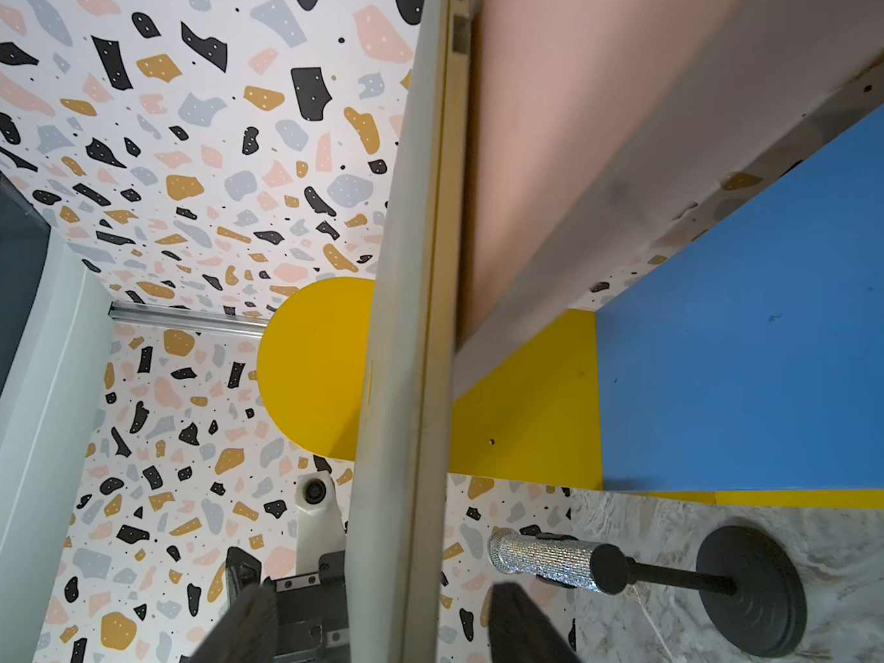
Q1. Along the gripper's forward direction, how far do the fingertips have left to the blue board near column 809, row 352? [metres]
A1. Approx. 0.189 metres

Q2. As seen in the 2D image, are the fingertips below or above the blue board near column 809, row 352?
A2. Below

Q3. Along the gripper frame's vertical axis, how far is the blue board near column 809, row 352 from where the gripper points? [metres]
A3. Down by 0.034 metres

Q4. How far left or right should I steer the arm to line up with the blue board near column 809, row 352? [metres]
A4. Right by 0.270 metres

